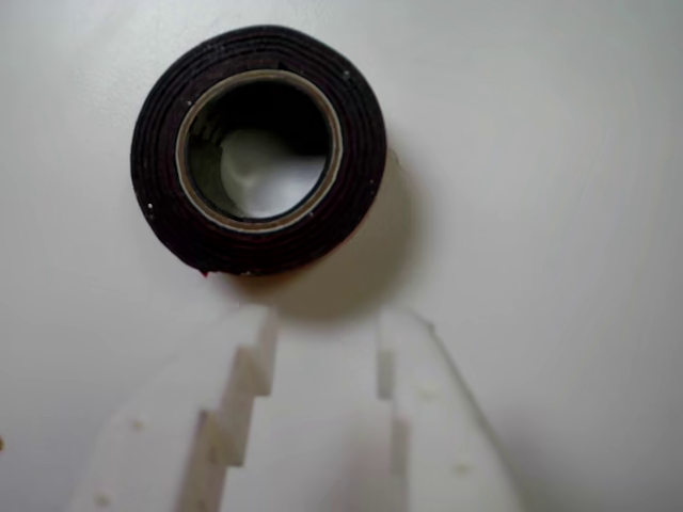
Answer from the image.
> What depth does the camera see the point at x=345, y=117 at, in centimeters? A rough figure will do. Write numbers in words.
fourteen centimetres
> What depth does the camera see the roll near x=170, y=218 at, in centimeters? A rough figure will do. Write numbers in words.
fourteen centimetres
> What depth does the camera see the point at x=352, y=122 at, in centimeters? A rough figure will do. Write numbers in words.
fourteen centimetres
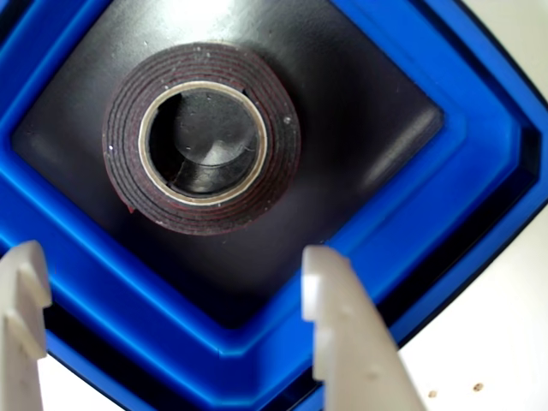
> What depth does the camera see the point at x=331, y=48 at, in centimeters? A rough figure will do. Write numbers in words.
fourteen centimetres
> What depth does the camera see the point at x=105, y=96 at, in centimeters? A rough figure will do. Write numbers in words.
fourteen centimetres
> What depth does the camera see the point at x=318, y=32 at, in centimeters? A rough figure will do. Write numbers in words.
fourteen centimetres
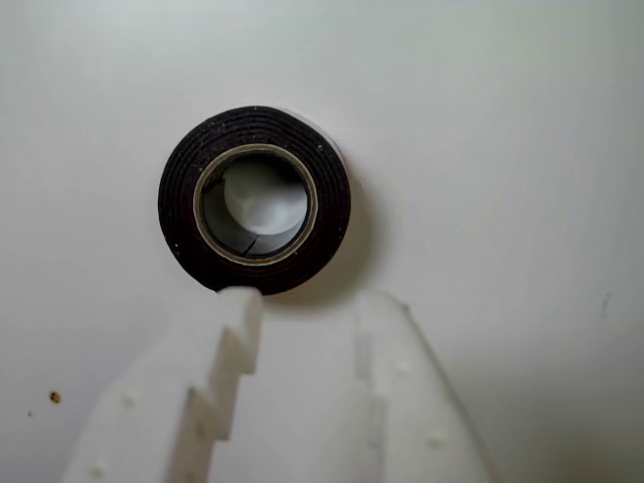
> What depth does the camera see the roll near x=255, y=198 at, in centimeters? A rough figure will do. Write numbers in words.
twenty centimetres
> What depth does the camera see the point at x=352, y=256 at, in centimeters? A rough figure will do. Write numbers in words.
twenty centimetres
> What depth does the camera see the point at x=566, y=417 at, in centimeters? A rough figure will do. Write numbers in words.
twenty centimetres
